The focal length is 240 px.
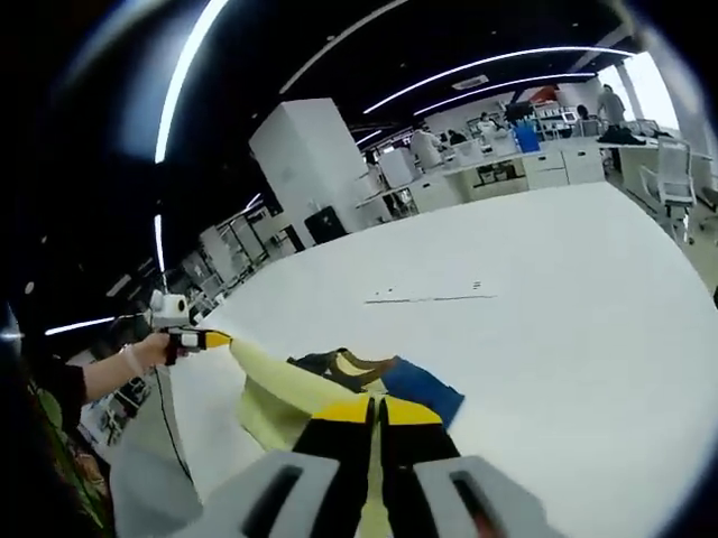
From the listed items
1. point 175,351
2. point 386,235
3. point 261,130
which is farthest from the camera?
point 261,130

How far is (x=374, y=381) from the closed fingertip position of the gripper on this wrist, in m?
0.208

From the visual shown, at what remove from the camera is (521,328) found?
277 millimetres

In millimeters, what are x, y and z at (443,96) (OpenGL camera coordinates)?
(1777, 4767, -4376)

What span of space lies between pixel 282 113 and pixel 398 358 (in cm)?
310.9

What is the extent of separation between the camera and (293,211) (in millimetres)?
3056

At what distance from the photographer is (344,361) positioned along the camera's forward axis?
38.5 centimetres

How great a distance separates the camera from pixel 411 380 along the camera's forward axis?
290mm

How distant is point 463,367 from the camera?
277 mm

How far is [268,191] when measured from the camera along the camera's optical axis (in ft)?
11.012

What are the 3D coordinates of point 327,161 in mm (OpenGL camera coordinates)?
(-571, 1526, -2601)

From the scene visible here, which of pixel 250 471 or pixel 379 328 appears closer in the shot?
pixel 250 471

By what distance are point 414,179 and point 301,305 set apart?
1.990m

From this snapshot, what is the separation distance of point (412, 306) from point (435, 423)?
372mm

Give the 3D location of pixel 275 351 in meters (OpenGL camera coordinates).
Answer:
(-0.243, -0.164, -0.536)

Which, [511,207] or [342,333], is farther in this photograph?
[511,207]

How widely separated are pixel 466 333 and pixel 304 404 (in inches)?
9.95

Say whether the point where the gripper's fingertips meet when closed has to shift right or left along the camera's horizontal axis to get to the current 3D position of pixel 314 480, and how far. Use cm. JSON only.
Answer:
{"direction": "left", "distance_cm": 2.7}

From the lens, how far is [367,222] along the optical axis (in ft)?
9.830

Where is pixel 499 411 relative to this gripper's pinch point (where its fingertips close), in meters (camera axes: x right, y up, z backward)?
(0.124, -0.080, -0.073)

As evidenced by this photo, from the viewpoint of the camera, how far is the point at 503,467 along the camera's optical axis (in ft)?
0.477

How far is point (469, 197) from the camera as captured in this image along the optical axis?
256.8 centimetres

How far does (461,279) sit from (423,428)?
406 mm

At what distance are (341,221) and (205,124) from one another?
7.905ft

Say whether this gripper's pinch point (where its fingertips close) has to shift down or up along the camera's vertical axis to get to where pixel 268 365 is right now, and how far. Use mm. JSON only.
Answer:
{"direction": "down", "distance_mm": 24}

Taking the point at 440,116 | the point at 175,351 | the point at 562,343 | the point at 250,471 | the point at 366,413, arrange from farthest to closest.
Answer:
the point at 440,116 > the point at 175,351 > the point at 562,343 > the point at 366,413 > the point at 250,471

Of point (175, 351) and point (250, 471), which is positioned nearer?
point (250, 471)
